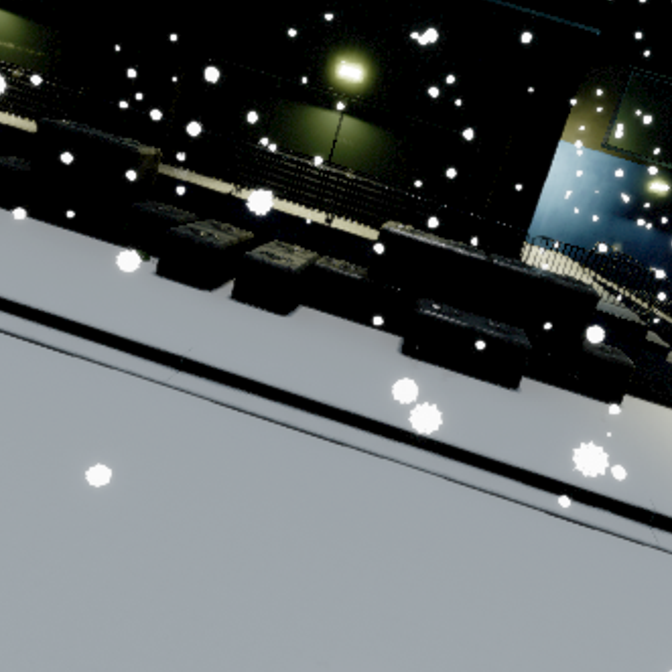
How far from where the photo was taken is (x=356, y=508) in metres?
6.58

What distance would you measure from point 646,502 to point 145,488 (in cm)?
576

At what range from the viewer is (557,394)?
11.0 metres

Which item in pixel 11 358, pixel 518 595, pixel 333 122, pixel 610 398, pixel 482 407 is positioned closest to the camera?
pixel 518 595

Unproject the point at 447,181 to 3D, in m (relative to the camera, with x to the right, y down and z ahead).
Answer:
(2.43, -3.33, 13.50)

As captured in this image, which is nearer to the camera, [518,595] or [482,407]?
[518,595]

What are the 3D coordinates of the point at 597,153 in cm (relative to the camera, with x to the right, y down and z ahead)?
(862, -601, 2020)

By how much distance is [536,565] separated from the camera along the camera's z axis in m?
6.48

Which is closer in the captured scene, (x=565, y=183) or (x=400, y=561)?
(x=400, y=561)

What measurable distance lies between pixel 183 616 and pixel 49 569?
39.1 inches

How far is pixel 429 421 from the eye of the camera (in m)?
3.20

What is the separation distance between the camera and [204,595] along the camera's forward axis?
4.97 m

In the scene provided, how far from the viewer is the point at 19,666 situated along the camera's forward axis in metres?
4.10

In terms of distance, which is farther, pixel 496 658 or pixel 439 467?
pixel 439 467

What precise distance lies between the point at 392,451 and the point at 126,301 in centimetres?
445

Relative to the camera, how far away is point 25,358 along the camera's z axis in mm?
7690

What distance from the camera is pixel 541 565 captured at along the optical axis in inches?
256

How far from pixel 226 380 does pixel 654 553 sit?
5.36 meters

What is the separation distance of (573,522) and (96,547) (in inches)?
201

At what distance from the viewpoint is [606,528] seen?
24.4 ft

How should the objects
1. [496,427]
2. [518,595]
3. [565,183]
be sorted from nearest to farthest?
[518,595], [496,427], [565,183]

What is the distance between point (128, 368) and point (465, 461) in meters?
4.19

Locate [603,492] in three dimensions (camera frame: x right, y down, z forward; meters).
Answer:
(3.24, 1.84, 7.77)
